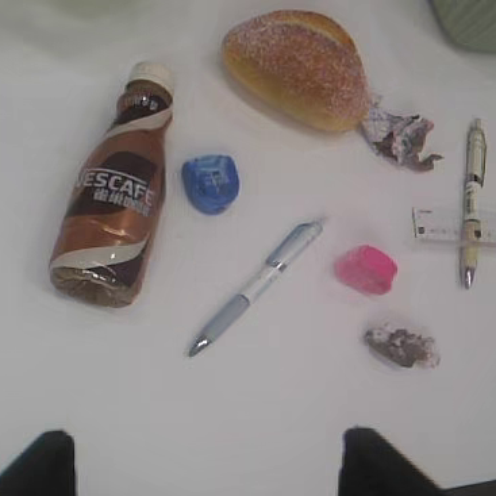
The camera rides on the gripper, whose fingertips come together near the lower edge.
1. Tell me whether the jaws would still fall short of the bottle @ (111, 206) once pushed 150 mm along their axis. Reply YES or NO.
YES
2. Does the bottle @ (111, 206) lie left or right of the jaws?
Left
